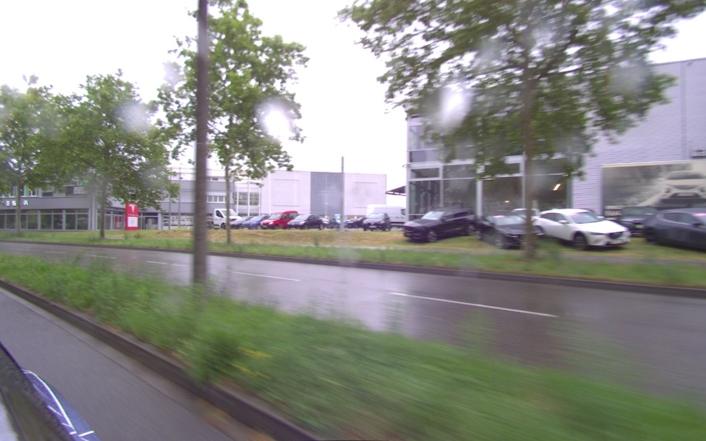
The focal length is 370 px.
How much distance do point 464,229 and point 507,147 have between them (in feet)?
25.6

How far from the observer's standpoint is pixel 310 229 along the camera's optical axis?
2927cm

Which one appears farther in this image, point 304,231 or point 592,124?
point 304,231

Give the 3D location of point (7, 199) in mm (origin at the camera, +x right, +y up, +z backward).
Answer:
(-50229, 2844, -54150)

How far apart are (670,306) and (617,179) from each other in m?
18.0

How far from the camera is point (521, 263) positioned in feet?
34.6

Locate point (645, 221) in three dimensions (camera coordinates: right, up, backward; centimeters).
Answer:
(1210, -10, -1491)

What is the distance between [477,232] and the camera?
1950 cm

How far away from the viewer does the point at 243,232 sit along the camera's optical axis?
30.1 meters

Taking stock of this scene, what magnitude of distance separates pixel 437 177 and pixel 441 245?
905 centimetres

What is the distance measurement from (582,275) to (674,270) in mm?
2199

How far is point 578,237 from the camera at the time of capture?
1514cm

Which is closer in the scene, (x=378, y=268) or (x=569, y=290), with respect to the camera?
(x=569, y=290)

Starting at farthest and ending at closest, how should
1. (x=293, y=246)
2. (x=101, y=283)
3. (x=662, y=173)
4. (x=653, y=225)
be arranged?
(x=662, y=173) > (x=293, y=246) > (x=653, y=225) > (x=101, y=283)

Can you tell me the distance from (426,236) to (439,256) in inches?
292

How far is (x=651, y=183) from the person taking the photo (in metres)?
21.1

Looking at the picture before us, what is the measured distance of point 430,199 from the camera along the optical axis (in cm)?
2691

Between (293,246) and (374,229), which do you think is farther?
(374,229)

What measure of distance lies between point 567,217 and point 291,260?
11.9 m

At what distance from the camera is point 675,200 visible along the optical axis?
20.7 meters

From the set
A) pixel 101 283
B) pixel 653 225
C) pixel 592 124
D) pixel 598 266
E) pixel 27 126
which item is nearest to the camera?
pixel 101 283

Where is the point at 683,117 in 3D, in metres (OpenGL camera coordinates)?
(18.93, 5.59, -20.66)

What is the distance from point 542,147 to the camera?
47.8 ft
